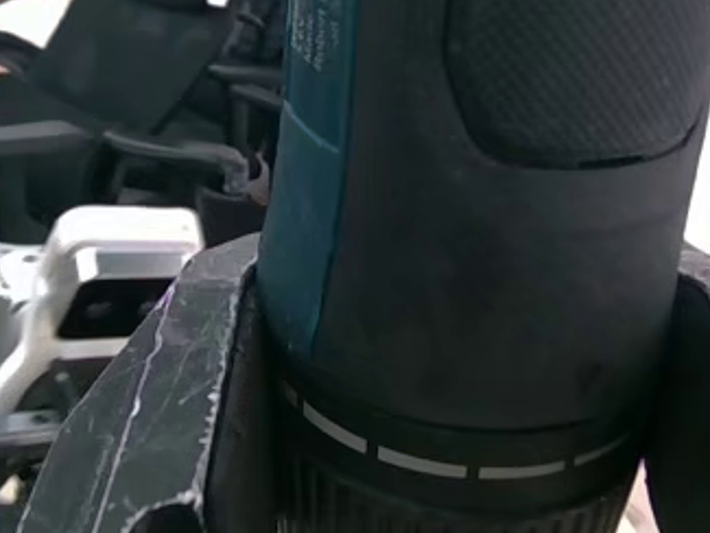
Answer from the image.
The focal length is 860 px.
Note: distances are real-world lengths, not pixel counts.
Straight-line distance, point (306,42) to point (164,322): 27 millimeters.
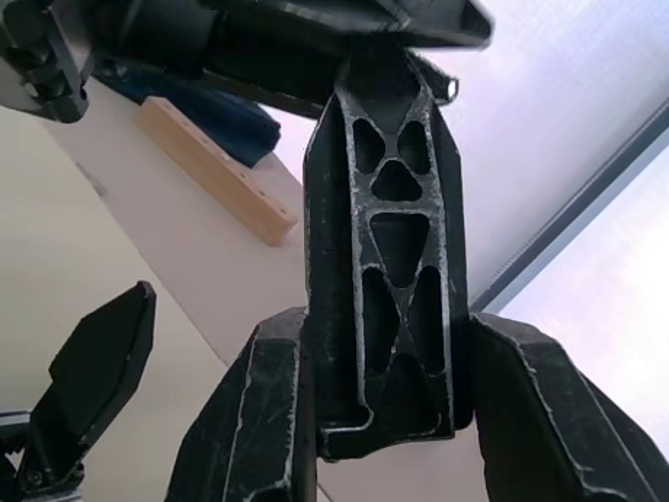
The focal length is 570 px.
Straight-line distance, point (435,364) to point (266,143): 680 millimeters.
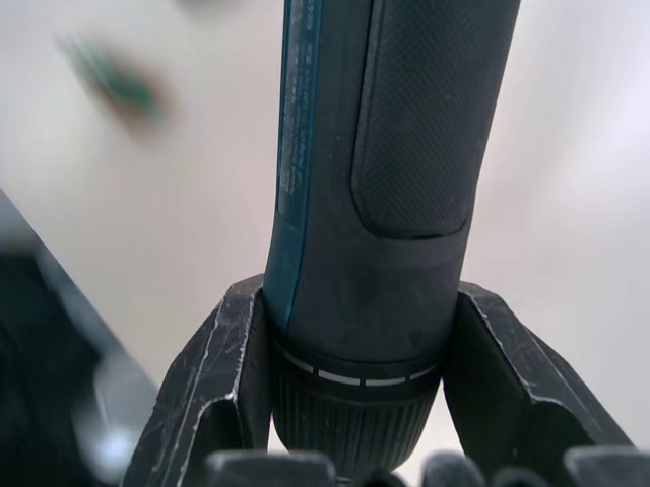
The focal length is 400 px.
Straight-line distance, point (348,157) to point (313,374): 40 millimeters.
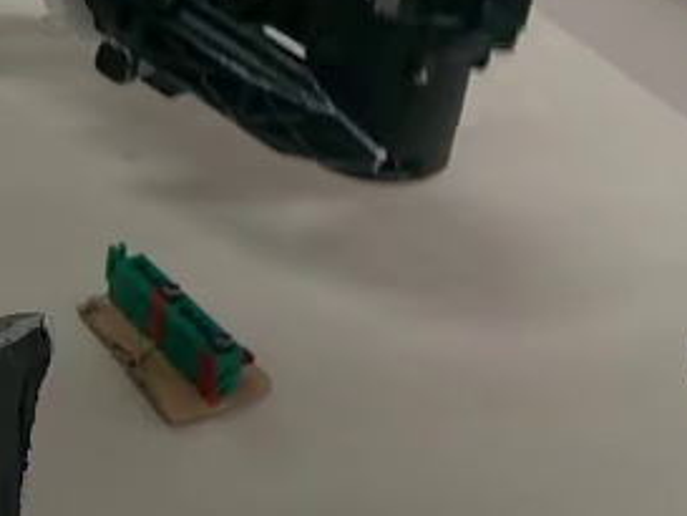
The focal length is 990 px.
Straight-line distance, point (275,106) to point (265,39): 20 millimeters.
